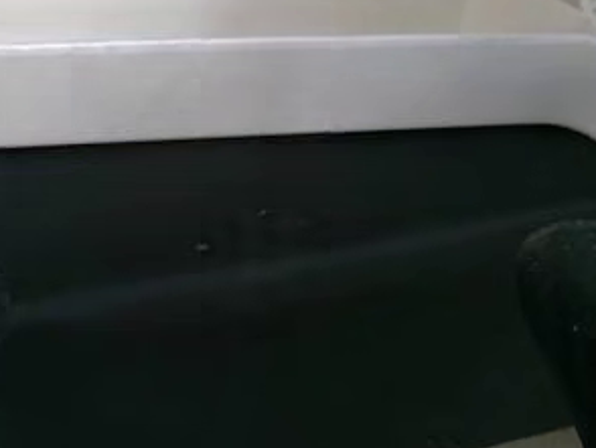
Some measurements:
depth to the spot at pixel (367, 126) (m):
0.228
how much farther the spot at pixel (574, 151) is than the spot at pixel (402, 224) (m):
0.041
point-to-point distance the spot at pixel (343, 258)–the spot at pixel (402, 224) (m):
0.021
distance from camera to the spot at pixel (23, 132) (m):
0.190
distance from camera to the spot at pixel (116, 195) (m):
0.195
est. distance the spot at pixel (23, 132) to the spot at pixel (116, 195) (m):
0.027
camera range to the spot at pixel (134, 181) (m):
0.200
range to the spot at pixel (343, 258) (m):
0.202
